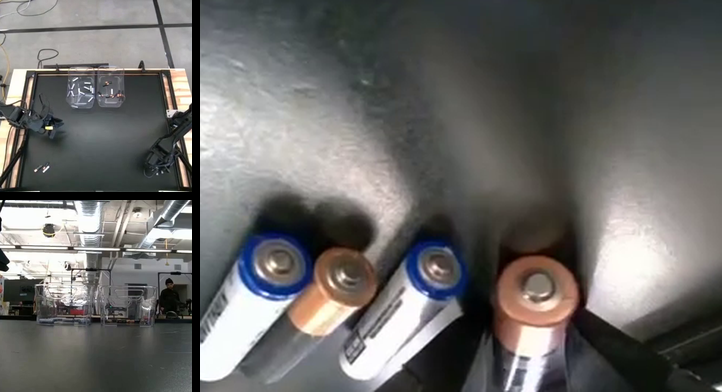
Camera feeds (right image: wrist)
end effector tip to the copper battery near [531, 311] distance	0.9 inches
